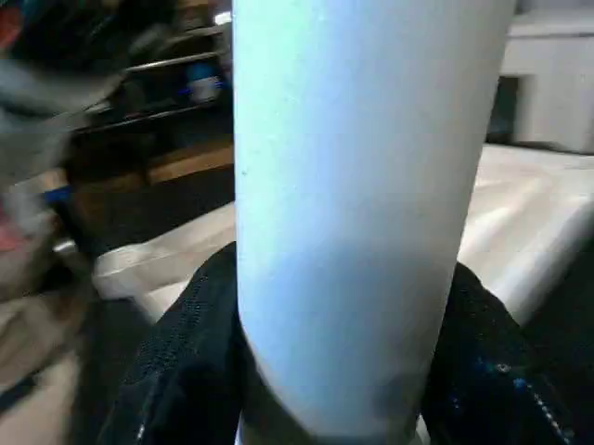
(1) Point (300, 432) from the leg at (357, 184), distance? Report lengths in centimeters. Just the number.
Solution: 5.3
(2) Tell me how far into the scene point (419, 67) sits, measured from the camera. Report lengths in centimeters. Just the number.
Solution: 4.9
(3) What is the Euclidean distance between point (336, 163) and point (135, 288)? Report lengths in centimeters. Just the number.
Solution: 38.1
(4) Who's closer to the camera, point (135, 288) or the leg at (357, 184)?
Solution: leg at (357, 184)
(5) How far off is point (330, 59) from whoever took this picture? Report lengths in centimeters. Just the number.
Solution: 4.8
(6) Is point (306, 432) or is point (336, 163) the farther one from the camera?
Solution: point (306, 432)
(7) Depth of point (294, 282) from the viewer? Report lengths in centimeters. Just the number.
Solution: 6.2
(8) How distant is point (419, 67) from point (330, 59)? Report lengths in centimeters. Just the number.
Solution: 1.2
